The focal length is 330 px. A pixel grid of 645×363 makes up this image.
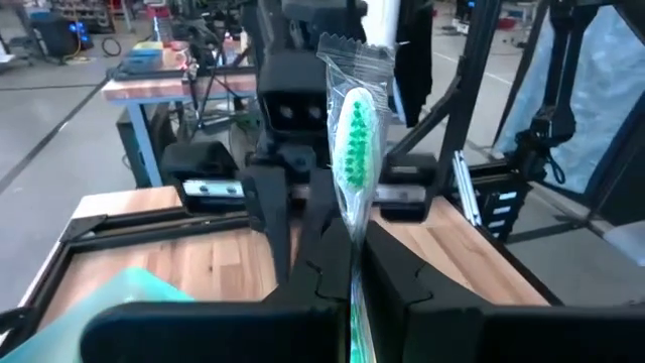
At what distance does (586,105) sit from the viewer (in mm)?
1980

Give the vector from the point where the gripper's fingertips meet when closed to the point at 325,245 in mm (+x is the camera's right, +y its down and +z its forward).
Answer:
(-10, -3, -26)

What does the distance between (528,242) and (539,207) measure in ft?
1.43

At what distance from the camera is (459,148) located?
26.15 inches

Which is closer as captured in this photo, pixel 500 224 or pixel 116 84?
pixel 500 224

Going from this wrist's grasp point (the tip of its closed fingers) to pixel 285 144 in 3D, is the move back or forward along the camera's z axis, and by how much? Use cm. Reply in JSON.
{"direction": "forward", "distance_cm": 11.9}

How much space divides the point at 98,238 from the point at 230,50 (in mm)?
1268

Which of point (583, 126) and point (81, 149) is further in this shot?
point (81, 149)

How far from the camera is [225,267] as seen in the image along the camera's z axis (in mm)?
542

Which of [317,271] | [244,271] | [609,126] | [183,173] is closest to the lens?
[317,271]

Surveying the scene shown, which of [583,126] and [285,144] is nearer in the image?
[285,144]

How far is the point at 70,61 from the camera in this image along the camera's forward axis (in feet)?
15.71

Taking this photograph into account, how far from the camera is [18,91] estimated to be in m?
3.78

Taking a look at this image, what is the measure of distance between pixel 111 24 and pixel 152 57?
4894 millimetres

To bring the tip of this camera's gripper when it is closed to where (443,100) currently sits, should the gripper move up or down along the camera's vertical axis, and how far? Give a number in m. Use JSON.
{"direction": "up", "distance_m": 0.176}

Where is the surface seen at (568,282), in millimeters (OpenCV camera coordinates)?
(1257, 507, 1660)

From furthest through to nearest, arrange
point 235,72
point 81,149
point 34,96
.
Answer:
point 34,96
point 81,149
point 235,72

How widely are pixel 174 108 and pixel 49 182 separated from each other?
99.3cm

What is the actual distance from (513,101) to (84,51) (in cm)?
584.1

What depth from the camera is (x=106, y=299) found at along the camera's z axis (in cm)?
42.4

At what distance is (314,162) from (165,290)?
0.34 meters

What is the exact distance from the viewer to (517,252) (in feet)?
6.02

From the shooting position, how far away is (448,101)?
0.60 meters

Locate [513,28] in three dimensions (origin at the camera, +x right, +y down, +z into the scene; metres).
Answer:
(3.390, -2.789, 5.794)

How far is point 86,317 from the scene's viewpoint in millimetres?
407

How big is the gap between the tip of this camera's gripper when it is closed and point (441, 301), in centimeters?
5.3

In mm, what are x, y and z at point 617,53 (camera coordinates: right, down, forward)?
(1604, -714, 1771)
